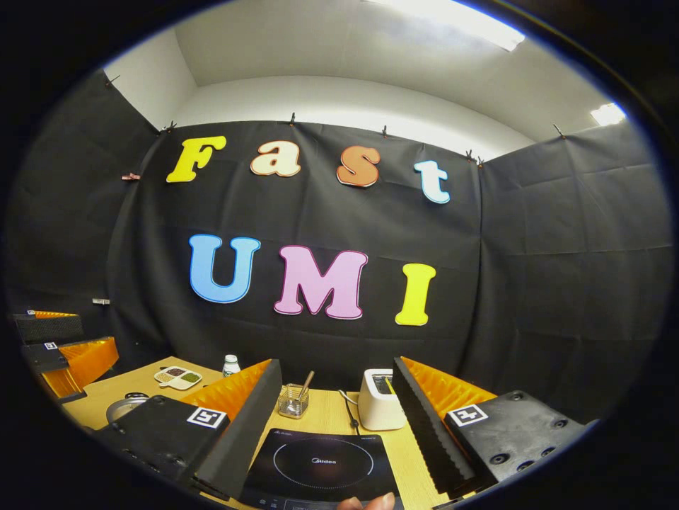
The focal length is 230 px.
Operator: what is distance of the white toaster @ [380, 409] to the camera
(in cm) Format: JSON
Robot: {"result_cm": 45.7}
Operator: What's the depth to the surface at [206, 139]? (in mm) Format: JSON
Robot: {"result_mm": 968}
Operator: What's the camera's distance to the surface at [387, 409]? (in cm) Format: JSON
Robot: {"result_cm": 45.5}
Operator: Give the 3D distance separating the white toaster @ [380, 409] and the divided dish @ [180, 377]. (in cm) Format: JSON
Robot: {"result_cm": 69.0}
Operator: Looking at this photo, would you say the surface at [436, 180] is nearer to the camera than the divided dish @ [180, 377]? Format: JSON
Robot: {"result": false}
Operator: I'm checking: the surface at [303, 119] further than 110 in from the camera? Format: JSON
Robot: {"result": false}
